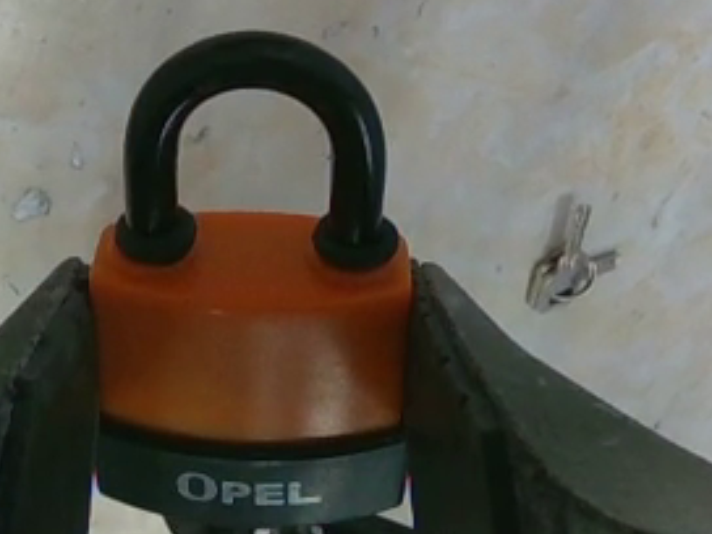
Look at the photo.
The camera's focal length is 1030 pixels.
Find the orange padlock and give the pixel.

(249, 344)

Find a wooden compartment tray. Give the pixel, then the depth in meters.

Wooden compartment tray not visible.

